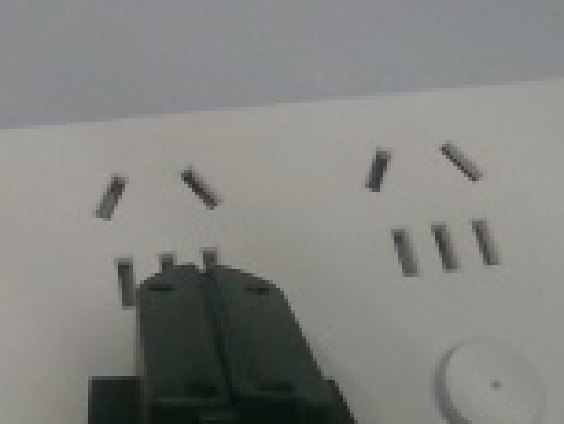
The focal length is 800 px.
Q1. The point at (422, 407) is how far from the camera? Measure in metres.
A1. 0.115

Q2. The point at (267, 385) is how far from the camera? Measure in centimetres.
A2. 7.2

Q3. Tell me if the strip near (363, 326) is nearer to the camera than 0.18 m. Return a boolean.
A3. true

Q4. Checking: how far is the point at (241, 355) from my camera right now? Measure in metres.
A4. 0.076

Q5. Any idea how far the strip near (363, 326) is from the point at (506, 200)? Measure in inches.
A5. 1.3

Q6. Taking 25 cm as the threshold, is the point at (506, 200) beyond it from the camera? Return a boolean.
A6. false

